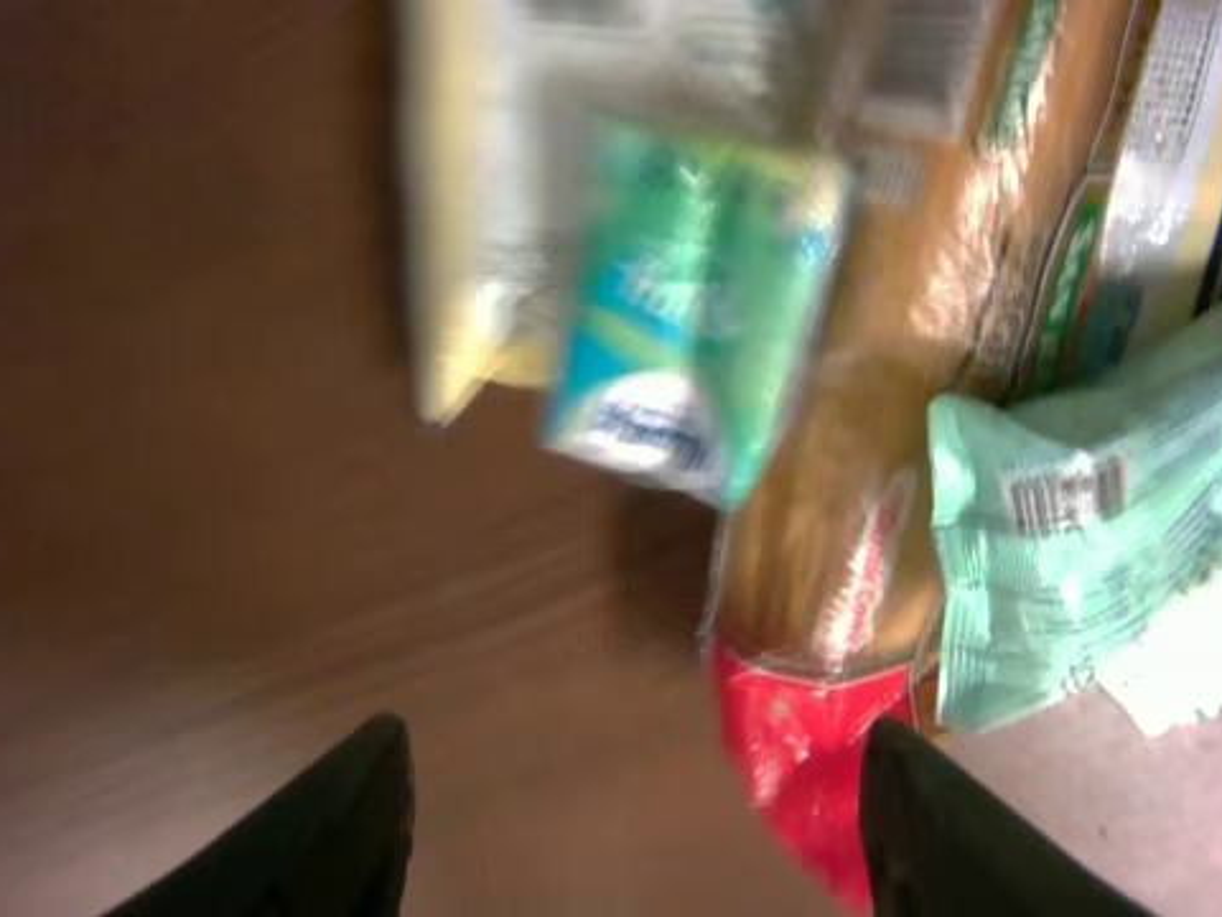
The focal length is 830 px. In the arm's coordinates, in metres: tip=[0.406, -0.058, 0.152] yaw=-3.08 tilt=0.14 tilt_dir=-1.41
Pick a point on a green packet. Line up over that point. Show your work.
Green packet: at (1123, 485)
Where the gripper would land: (639, 478)
Offset right in the image ≈ 0.102 m
Offset up in the image ≈ 0.007 m
Image right, in the arm's axes = (cos(yaw), sin(yaw)) = (cos(-3.08), sin(-3.08)) = (-0.998, -0.062)
Image up, in the arm's axes = (-sin(yaw), cos(yaw)) = (0.062, -0.998)
Move = offset right · image right + offset up · image up = 0.102 · (-0.998, -0.062) + 0.007 · (0.062, -0.998) = (-0.101, -0.013) m
New position = tip + move = (0.406, -0.058) + (-0.101, -0.013) = (0.305, -0.071) m
Length of the move = √((-0.101)² + (-0.013)²) = 0.102 m
Lined up to begin with (within 0.02 m)? 0.102 ≥ 0.02, so no
